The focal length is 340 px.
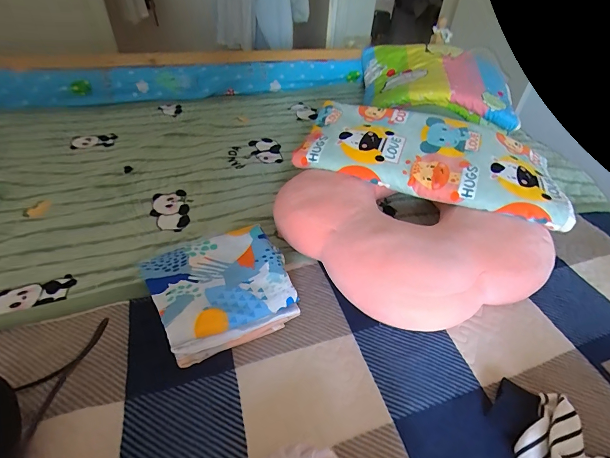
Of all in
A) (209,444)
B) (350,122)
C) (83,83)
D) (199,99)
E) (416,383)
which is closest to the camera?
(209,444)

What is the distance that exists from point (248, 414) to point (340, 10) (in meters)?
2.111

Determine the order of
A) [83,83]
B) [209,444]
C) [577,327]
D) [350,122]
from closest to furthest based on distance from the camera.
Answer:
1. [209,444]
2. [577,327]
3. [350,122]
4. [83,83]

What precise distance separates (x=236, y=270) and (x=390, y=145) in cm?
41.4

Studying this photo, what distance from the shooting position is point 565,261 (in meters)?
0.677

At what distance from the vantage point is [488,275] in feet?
1.765

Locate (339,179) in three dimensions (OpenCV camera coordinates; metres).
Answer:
(0.069, -0.099, 0.677)

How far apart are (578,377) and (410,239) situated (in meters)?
0.310

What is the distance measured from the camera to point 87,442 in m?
0.434

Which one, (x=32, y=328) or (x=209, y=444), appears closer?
(x=209, y=444)

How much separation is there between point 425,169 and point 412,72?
523 mm

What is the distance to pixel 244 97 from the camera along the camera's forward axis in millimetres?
1182

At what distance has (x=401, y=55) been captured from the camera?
3.851 ft

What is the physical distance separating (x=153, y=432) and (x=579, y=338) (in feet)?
2.133

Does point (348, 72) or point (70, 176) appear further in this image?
point (348, 72)

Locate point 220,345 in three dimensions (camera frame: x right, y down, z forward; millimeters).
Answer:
(-121, 168, 492)

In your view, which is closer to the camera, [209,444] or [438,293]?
[209,444]

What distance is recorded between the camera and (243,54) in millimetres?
1143

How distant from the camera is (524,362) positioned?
516 millimetres

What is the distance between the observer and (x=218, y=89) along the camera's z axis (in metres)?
1.143

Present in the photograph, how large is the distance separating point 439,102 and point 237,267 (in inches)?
29.48

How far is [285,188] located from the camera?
0.692 m

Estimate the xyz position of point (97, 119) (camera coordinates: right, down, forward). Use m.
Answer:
(-0.636, -0.337, 1.047)
